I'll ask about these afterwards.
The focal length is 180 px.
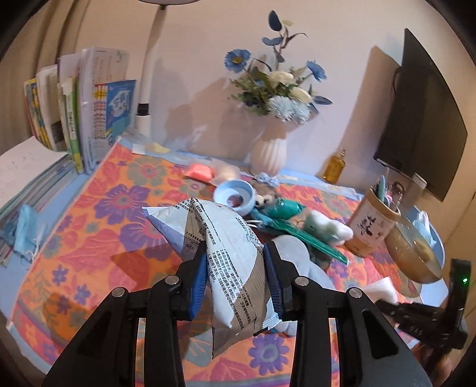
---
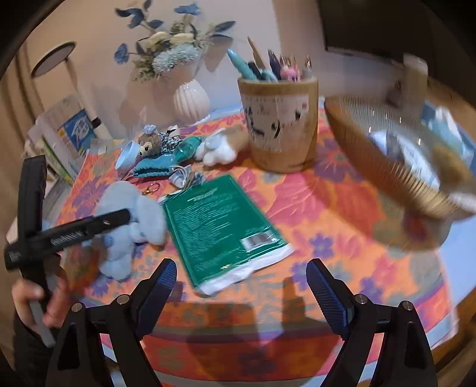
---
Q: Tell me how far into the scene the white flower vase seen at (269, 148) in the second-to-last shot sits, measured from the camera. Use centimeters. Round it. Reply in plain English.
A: Depth: 43 centimeters.
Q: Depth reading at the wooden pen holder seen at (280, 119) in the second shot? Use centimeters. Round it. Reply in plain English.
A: The camera is 18 centimeters from the wooden pen holder seen at (280, 119) in the second shot.
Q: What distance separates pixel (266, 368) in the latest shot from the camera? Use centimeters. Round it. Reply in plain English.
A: 10 centimeters or so.
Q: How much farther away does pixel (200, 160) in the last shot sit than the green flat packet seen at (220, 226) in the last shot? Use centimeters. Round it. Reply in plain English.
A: I'd say 12 centimeters.
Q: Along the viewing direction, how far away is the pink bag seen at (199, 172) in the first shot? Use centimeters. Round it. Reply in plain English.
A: It's roughly 38 centimeters from the lens.
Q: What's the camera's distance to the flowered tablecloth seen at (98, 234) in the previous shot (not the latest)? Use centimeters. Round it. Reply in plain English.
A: Approximately 22 centimeters.
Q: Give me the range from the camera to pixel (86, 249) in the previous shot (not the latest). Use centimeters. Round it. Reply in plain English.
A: The depth is 19 centimeters.
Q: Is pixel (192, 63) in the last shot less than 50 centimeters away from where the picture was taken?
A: yes
